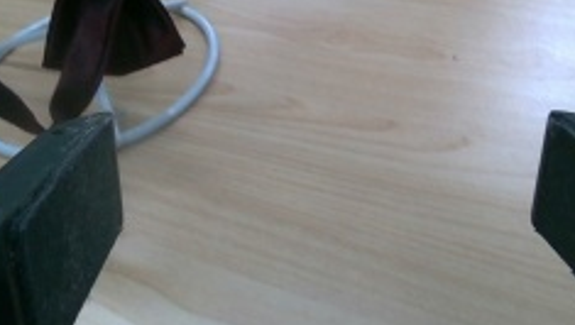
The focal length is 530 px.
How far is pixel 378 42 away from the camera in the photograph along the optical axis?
28.3 cm

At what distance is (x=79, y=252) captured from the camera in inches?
3.23

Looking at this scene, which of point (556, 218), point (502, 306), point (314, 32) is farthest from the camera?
point (314, 32)

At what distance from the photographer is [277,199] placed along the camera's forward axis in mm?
222

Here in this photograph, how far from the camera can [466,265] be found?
196 millimetres

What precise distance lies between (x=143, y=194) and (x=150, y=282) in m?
0.042

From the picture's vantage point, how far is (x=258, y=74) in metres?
0.275

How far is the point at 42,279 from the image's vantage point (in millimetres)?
70

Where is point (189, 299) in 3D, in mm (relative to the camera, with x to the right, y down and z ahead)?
(-35, 49, 197)

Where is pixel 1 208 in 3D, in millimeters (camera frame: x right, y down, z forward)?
(-35, 6, 66)

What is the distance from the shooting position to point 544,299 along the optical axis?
0.185m

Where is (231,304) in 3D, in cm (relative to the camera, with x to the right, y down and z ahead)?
(-2.0, 5.0, 19.4)

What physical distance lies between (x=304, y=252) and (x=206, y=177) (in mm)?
57

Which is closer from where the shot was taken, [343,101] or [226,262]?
[226,262]

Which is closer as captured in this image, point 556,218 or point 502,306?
point 556,218

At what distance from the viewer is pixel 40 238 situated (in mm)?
69

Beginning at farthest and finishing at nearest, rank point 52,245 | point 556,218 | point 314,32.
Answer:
point 314,32, point 556,218, point 52,245

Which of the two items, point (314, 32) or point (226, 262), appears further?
point (314, 32)

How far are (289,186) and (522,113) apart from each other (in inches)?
4.41

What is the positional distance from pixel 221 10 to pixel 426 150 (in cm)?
15.9

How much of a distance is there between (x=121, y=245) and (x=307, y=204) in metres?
0.076

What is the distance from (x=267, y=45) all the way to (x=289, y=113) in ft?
0.190

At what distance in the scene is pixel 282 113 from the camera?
254mm
